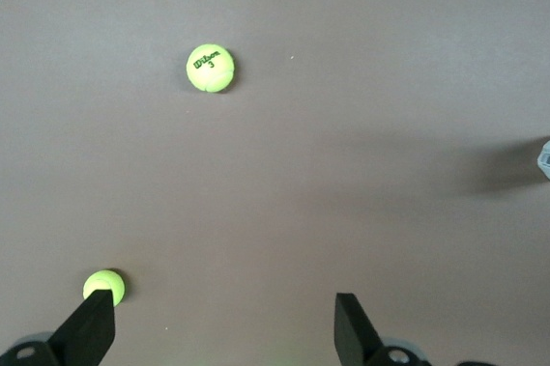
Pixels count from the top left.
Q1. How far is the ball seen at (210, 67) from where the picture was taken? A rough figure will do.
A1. It's about 0.53 m away.

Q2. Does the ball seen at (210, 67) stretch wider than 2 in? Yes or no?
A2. Yes

